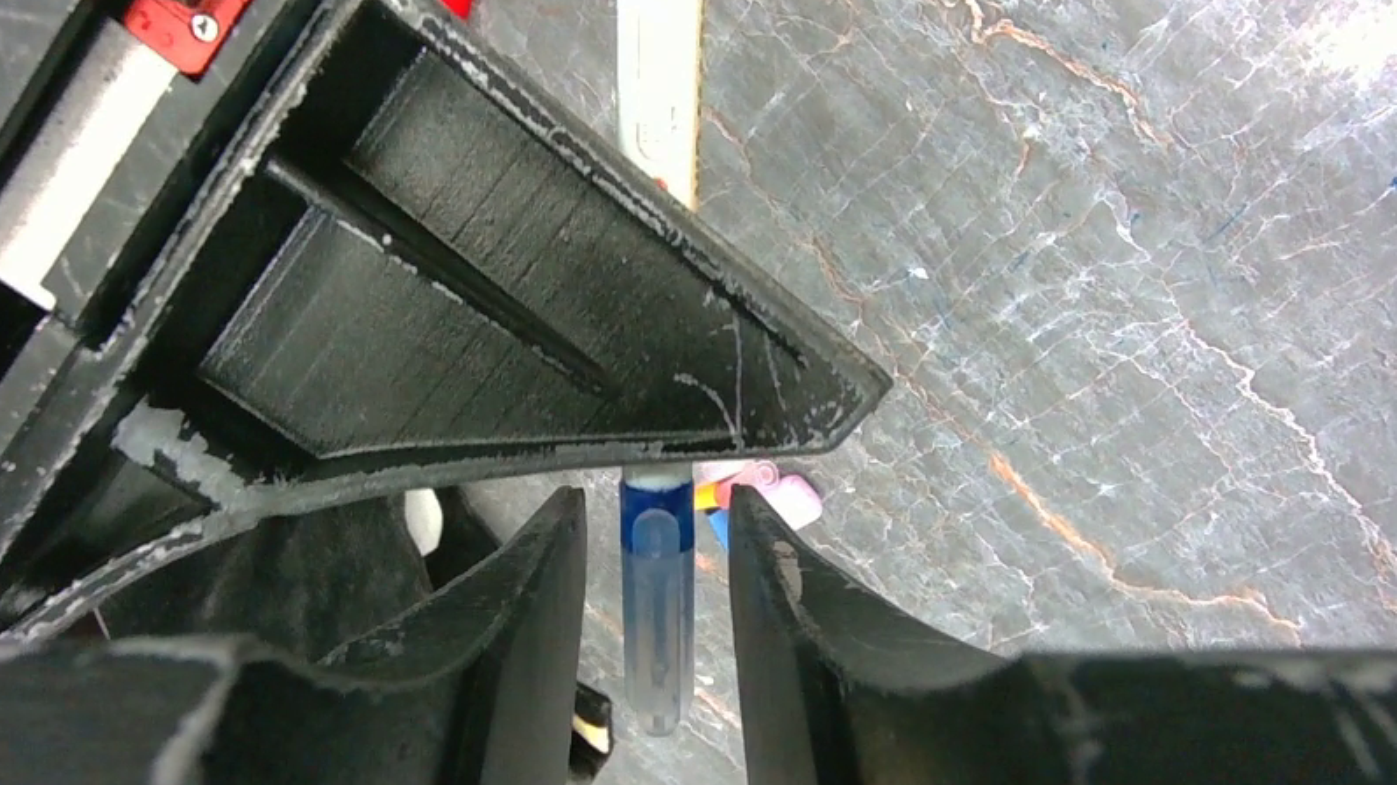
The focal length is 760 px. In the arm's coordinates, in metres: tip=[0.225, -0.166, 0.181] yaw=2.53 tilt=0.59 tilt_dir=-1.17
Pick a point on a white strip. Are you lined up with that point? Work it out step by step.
White strip: at (666, 37)
Spot straight below the gripper: (889, 227)
Error right in the image ≈ 0.006 m, after correcting for the viewing angle (in raw pixels, the point is left of the landing spot)
Error up in the image ≈ 0.084 m
Image right, in the arm's axes = (cos(yaw), sin(yaw)) = (cos(2.53), sin(2.53)) = (-0.819, 0.574)
Image up, in the arm's axes = (-sin(yaw), cos(yaw)) = (-0.574, -0.819)
Move = error right × image right + error up × image up = 0.006 × (-0.819, 0.574) + 0.084 × (-0.574, -0.819) = (-0.053, -0.065) m
Target = tip + move = (0.225, -0.166) + (-0.053, -0.065) = (0.172, -0.231) m
Length of the move = √((-0.053)² + (-0.065)²) = 0.084 m
Lined up (within 0.02 m)? 0.084 ≥ 0.02, so no
